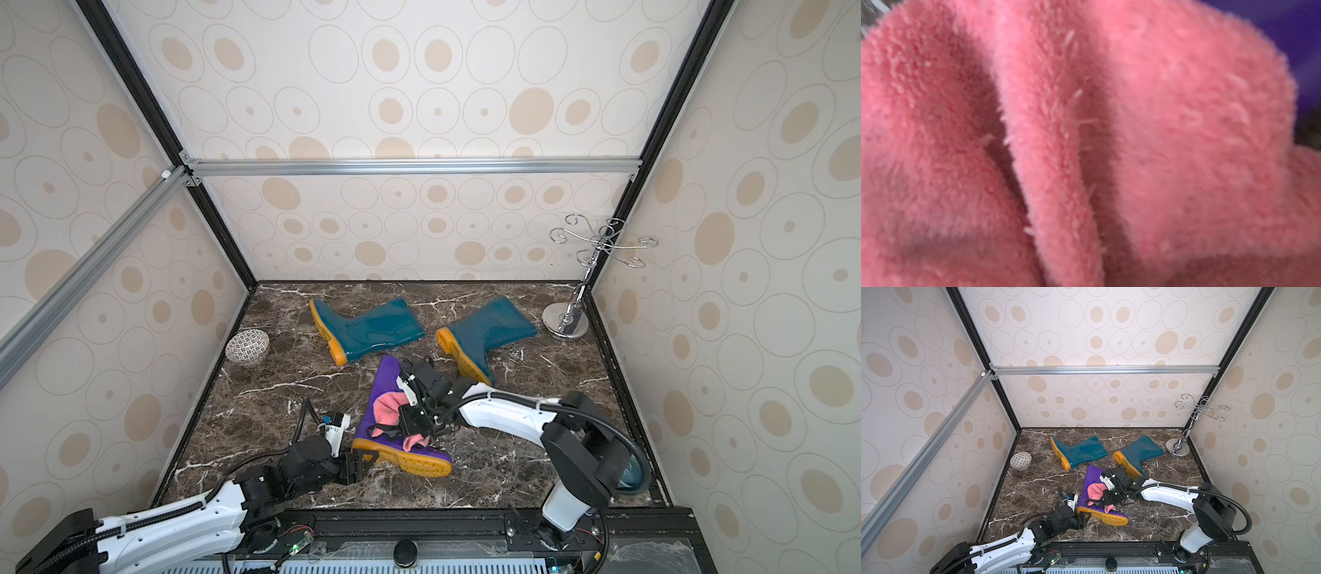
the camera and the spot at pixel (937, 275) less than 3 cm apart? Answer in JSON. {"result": false}
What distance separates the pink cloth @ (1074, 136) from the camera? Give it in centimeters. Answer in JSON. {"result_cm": 7.1}
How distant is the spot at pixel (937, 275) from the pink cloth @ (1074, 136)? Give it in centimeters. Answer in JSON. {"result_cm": 4.0}
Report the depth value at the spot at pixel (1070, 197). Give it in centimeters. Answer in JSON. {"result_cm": 7.1}
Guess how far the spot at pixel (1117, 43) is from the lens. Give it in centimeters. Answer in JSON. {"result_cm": 7.2}
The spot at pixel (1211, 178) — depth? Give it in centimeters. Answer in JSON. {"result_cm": 7.5}
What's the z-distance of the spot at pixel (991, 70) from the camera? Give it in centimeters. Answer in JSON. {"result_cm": 7.4}
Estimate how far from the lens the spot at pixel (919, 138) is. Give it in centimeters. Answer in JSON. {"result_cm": 6.9}
